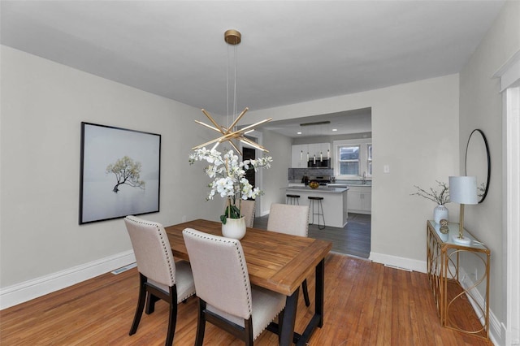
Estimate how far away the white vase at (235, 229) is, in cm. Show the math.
Edges: (221, 228), (246, 228)
Actual size ≈ 20.9 cm
Size in pixels = 246 - 221 = 25 px
Focal length ≈ 220 px
Depth = focal length × actual size / size in pixels = 220 × 20.9 / 25 = 183.9 cm
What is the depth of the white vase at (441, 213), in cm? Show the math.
Edges: (438, 204), (438, 223)
Actual size ≈ 20.6 cm
Size in pixels = 223 - 204 = 19 px
Depth = focal length × actual size / size in pixels = 220 × 20.6 / 19 = 238.5 cm
